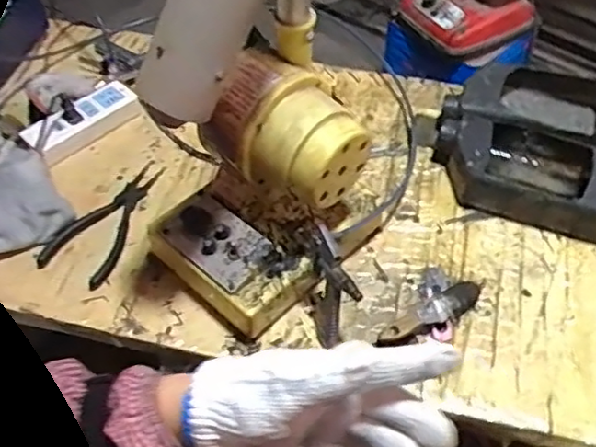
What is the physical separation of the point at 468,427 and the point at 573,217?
0.28 metres

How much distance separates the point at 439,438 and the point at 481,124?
1.612 ft

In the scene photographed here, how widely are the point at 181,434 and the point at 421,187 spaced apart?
0.51m

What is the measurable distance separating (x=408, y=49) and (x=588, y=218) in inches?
25.60

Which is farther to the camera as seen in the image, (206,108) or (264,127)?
(264,127)

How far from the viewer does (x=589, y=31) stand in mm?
1639

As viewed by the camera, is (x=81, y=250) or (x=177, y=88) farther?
(x=81, y=250)

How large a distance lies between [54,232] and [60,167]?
10.3 centimetres

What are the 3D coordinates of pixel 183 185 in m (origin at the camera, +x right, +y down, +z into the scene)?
(-0.143, -0.048, 0.795)

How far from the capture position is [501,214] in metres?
0.76

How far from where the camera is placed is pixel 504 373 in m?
0.65

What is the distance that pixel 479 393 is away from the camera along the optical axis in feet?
2.09

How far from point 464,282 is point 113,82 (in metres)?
0.54

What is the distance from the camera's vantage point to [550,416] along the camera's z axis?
62.0 centimetres

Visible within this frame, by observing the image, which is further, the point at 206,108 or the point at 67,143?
the point at 67,143

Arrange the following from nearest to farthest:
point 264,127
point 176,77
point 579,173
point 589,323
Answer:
point 176,77, point 264,127, point 589,323, point 579,173

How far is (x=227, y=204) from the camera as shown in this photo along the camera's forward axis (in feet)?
2.26

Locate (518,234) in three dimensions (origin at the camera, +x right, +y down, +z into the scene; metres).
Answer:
(0.261, 0.013, 0.757)

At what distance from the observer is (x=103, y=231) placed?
75.5cm

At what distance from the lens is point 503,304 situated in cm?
70.1

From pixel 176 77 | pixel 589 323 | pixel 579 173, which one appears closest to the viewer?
pixel 176 77

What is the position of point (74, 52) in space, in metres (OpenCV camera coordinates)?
(-0.334, -0.255, 0.954)

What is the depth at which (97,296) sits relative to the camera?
708 mm
